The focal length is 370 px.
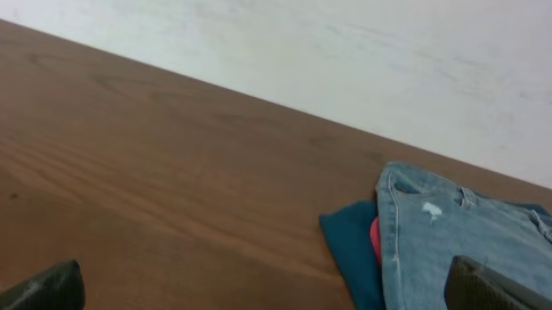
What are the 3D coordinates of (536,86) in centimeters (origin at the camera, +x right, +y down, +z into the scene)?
(37.8, -10.0, 54.8)

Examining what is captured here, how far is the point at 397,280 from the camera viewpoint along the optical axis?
0.29 m

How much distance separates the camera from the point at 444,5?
516mm

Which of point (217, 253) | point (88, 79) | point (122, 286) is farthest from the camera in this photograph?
point (88, 79)

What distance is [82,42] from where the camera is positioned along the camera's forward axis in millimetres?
621

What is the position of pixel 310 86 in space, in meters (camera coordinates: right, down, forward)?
(0.055, -0.110, 0.594)

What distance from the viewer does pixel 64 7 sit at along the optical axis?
59.5 cm

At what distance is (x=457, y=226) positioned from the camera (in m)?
0.38

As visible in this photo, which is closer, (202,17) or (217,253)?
(217,253)

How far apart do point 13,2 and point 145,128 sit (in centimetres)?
39.8

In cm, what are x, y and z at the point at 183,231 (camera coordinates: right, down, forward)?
(-8.2, 6.8, 32.4)

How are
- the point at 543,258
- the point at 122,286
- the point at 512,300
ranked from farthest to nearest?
the point at 543,258 → the point at 122,286 → the point at 512,300

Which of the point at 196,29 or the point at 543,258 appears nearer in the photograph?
the point at 543,258

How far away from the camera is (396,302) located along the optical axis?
26.7cm

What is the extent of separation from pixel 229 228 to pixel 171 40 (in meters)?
0.38

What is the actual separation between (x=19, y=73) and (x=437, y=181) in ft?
1.85

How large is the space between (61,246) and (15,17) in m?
0.54

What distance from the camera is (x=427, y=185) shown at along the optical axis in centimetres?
44.5

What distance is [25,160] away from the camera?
1.138 ft

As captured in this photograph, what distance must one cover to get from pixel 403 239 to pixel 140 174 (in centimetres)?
26.2

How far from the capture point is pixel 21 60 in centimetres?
51.7

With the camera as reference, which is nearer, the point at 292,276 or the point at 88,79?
the point at 292,276

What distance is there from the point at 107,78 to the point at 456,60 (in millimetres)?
513
